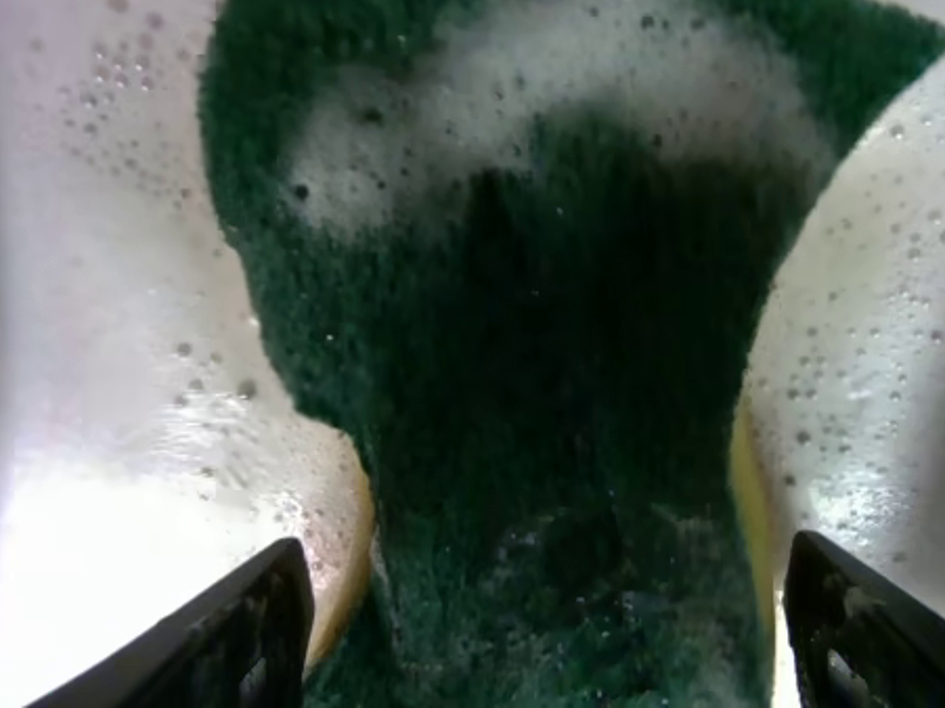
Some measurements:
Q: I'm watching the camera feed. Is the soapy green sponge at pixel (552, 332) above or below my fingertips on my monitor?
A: above
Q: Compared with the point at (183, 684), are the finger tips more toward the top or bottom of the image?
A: top
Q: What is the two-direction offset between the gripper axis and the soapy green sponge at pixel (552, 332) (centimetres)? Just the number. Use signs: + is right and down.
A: [0.1, -3.4]
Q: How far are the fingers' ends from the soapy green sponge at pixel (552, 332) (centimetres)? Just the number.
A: 3.5
